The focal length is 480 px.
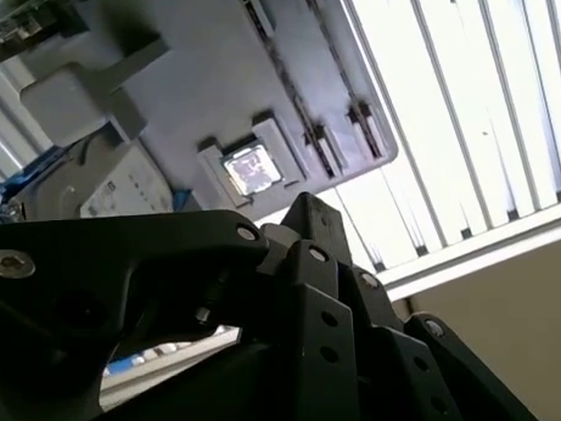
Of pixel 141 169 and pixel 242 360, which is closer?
pixel 242 360

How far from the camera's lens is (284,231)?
13.2cm

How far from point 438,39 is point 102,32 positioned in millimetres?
226

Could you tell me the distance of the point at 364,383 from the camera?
0.293 feet

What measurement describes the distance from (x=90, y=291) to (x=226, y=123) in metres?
0.291

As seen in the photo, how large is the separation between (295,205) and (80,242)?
0.082 metres

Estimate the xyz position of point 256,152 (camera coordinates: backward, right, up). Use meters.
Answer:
(-0.353, -0.017, 0.042)

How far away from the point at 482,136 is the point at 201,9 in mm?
221

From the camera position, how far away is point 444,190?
1.259 ft

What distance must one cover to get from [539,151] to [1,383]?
1.272ft

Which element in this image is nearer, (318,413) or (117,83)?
(318,413)

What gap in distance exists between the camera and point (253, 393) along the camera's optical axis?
75 millimetres

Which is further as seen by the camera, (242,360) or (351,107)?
(351,107)

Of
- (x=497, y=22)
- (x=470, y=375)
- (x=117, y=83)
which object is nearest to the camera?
(x=470, y=375)

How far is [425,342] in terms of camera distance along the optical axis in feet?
0.354

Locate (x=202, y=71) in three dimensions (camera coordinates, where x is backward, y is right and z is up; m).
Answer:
(-0.340, -0.054, 0.096)

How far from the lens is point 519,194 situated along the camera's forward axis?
1.256 feet

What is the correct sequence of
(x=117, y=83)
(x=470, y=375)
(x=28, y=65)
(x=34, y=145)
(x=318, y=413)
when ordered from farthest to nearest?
(x=34, y=145)
(x=28, y=65)
(x=117, y=83)
(x=470, y=375)
(x=318, y=413)

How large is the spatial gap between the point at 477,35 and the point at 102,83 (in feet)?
0.803

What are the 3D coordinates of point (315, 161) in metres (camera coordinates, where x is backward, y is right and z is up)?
(-0.363, 0.027, 0.037)

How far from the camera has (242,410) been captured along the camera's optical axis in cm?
7.1

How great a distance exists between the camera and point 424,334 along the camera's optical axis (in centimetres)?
10.9

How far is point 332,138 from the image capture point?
35.7cm
